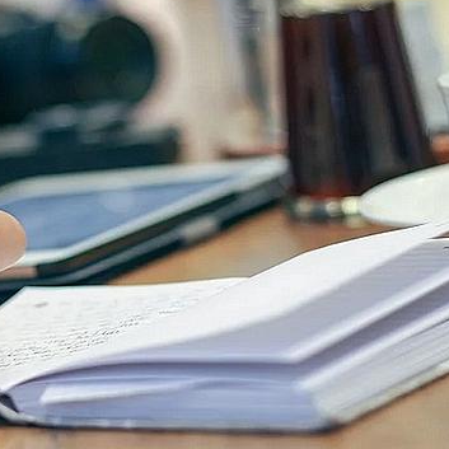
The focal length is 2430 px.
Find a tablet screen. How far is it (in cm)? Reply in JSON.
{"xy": [93, 211], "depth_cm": 132.3}
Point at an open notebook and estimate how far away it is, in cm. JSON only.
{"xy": [253, 338], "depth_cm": 88.2}
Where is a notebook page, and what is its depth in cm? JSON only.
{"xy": [280, 289], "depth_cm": 91.4}
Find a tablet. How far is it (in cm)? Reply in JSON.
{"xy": [125, 215], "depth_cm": 128.7}
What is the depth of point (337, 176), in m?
1.233
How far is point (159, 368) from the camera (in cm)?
90.2
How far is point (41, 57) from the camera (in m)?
1.941
